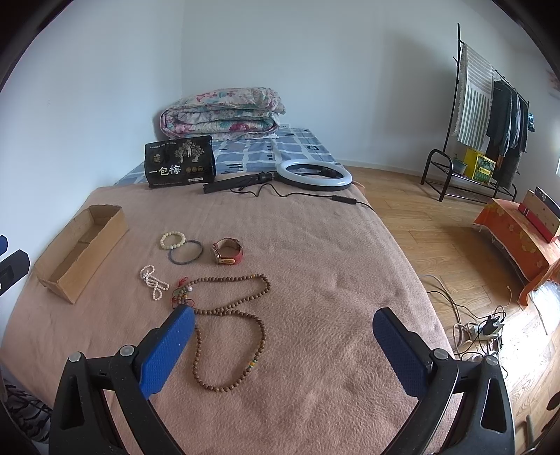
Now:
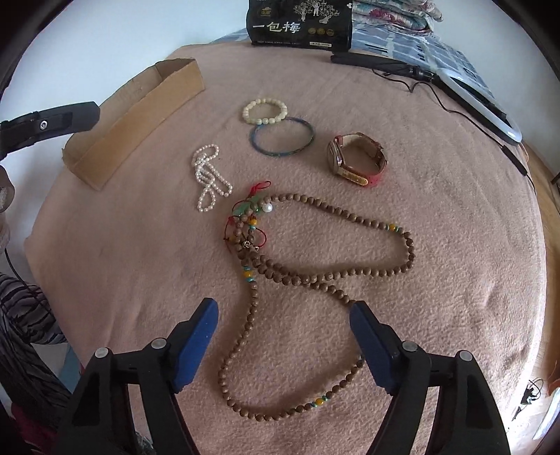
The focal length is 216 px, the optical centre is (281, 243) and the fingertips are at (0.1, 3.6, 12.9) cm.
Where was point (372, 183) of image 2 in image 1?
[238, 261]
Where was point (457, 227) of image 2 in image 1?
[294, 260]
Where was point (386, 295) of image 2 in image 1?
[262, 305]
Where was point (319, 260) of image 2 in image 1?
[222, 302]
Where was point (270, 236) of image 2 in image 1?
[195, 300]
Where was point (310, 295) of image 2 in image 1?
[223, 318]
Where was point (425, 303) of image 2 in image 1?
[286, 301]
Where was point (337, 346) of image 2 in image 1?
[247, 335]
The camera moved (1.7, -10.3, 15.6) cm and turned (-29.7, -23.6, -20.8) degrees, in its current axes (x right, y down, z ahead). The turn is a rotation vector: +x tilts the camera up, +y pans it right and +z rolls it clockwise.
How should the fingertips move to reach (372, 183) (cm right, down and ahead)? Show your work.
Match in image 1: (238, 261)
Lens distortion: too large to triangulate
Depth: about 18.0 cm
Right of the camera: about 8.4 cm
Down from the camera: about -5.5 cm
From the fingertips = (right, down, depth) - fingertips = (8.4, -5.5, 18.0) - (0.1, 3.6, 12.9) = (8.3, -9.1, 5.1) cm
Between the fingers? no
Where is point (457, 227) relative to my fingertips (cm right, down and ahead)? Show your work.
Match in image 1: (294, 260)
Lens distortion: too large to triangulate
Depth: about 16.2 cm
Right of the camera: about 17.6 cm
Down from the camera: about -1.6 cm
From the fingertips = (right, down, depth) - fingertips = (17.6, -1.6, 16.2) - (0.1, 3.6, 12.9) = (17.5, -5.2, 3.3) cm
Between the fingers? no
